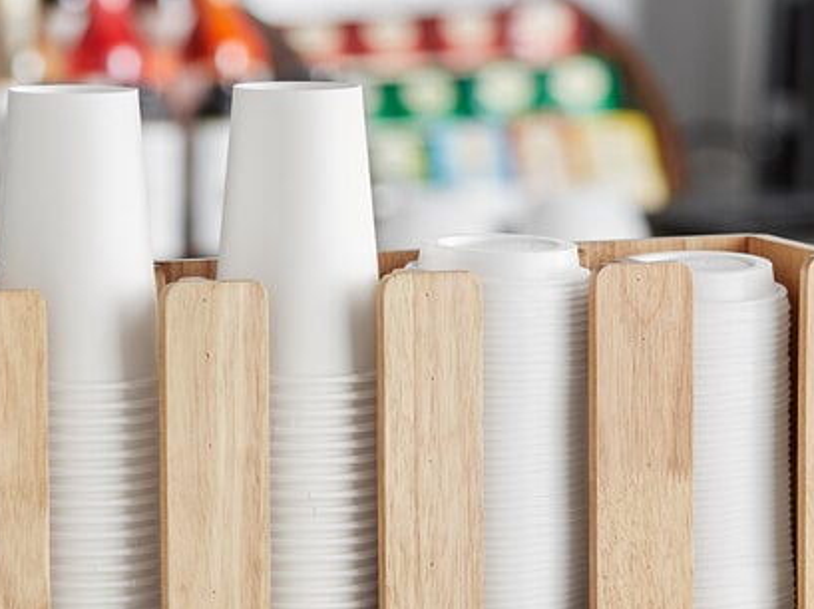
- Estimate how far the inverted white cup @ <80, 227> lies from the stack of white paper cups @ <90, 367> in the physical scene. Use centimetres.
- 7.3 cm
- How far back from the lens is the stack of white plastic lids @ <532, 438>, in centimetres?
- 195.9 cm
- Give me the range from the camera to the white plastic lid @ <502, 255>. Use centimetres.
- 195.4 cm
